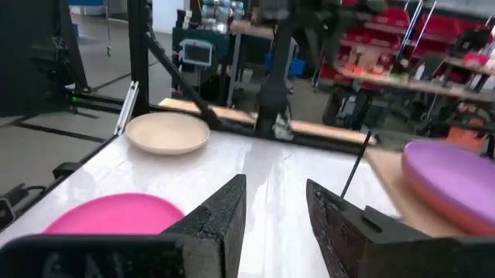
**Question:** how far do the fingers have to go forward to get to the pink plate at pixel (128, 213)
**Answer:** 22.2 centimetres in the pointing direction.

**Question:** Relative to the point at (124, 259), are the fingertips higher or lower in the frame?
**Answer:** In the frame, the fingertips appear higher than the point at (124, 259).

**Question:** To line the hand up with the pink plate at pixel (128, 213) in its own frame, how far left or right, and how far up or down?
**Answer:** The gripper should go 19.6 centimetres left and 18.4 centimetres down.

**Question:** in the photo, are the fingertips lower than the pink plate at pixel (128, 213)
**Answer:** No.

